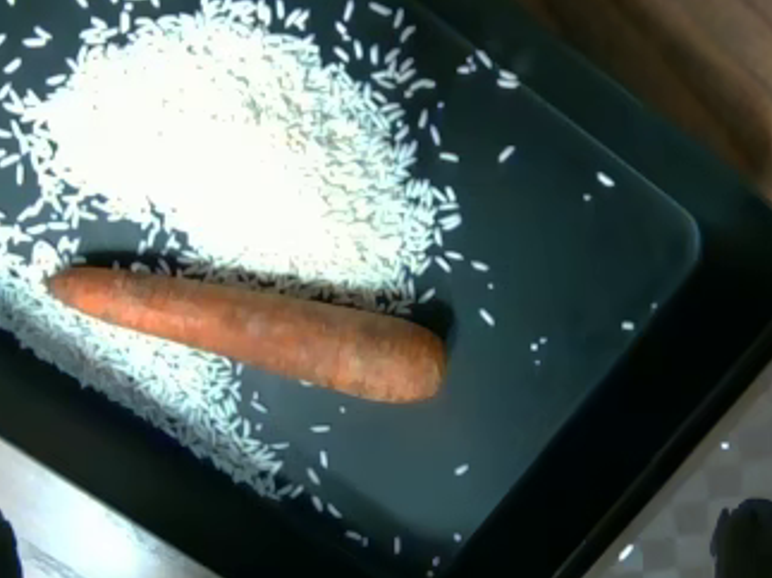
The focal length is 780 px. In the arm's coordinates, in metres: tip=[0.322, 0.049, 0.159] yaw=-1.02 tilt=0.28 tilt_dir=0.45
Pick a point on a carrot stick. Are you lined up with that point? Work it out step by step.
Carrot stick: pixel (359, 352)
Where the gripper would land: (345, 284)
Offset right in the image ~ 0.005 m
Offset up in the image ~ -0.017 m
Image right, in the arm's axes = (cos(yaw), sin(yaw)) = (cos(-1.02), sin(-1.02)) = (0.523, -0.852)
Image up, in the arm's axes = (-sin(yaw), cos(yaw)) = (0.852, 0.523)
Move = offset right * image right + offset up * image up = 0.005 * (0.523, -0.852) + (-0.017) * (0.852, 0.523) = (-0.012, -0.013) m
Target = tip + move = (0.322, 0.049) + (-0.012, -0.013) = (0.310, 0.036) m
Length of the move = sqrt((-0.012)**2 + (-0.013)**2) = 0.018 m
Lined up (within 0.02 m)? 0.018 < 0.02, so yes
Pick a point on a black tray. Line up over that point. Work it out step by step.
Black tray: pixel (572, 423)
Where the gripper would land: (345, 284)
Offset right in the image ~ 0.078 m
Offset up in the image ~ -0.048 m
Image right, in the arm's axes = (cos(yaw), sin(yaw)) = (cos(-1.02), sin(-1.02)) = (0.523, -0.852)
Image up, in the arm's axes = (-sin(yaw), cos(yaw)) = (0.852, 0.523)
Move = offset right * image right + offset up * image up = 0.078 * (0.523, -0.852) + (-0.048) * (0.852, 0.523) = (0.000, -0.092) m
Target = tip + move = (0.322, 0.049) + (0.000, -0.092) = (0.322, -0.043) m
Length of the move = sqrt(0.000**2 + (-0.092)**2) = 0.092 m
Lined up to begin with (within 0.02 m)? 0.092 >= 0.02, so no
